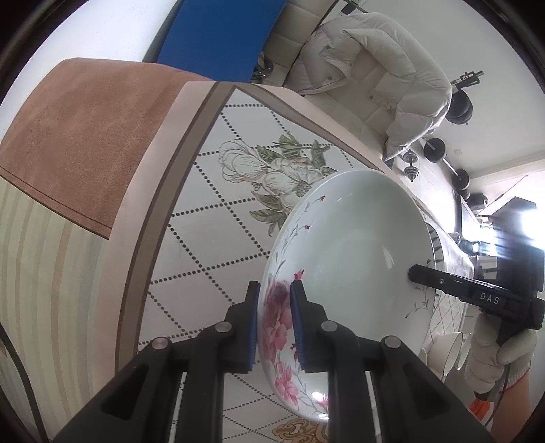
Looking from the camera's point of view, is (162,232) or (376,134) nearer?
(162,232)

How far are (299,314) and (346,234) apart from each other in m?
0.10

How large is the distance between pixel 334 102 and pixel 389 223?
0.69m

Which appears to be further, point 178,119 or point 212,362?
point 178,119

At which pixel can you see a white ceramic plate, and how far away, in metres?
[358, 245], 0.175 metres

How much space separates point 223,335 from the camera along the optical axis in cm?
7.2

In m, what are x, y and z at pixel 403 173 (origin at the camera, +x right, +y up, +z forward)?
(1.059, 0.476, 1.429)

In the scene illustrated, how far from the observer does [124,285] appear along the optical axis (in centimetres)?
15.7

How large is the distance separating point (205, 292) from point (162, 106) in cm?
20.8

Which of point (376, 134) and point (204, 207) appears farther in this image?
point (376, 134)

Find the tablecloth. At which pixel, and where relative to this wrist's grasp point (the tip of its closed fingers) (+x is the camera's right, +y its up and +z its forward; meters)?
[211, 211], offset (-0.060, 0.054, 0.064)

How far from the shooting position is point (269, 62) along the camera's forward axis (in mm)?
578

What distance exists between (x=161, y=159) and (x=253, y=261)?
0.14m

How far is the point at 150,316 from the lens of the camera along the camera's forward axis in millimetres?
163

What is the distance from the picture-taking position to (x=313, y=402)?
0.334 feet

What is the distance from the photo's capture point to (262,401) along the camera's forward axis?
191mm

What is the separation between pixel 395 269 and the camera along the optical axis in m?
0.18

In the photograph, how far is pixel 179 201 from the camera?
0.603 feet

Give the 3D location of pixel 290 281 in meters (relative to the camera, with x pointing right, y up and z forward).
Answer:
(0.011, -0.033, 0.137)
